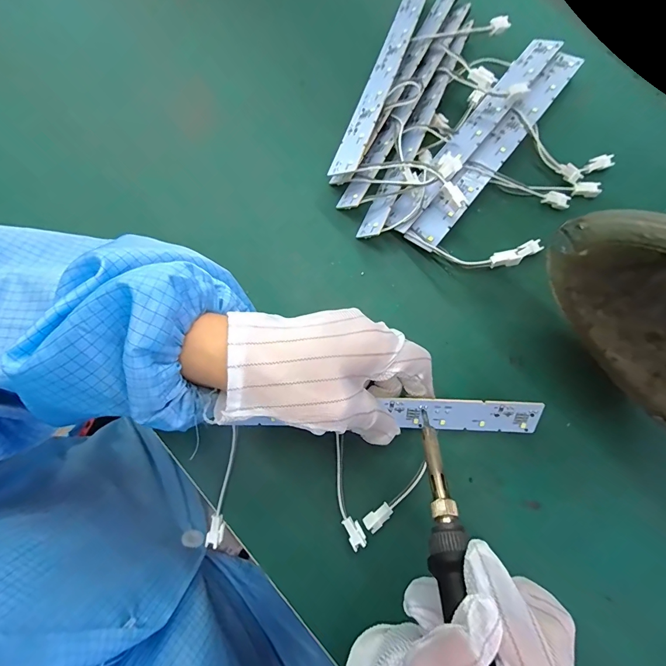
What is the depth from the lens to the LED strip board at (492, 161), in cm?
27.6
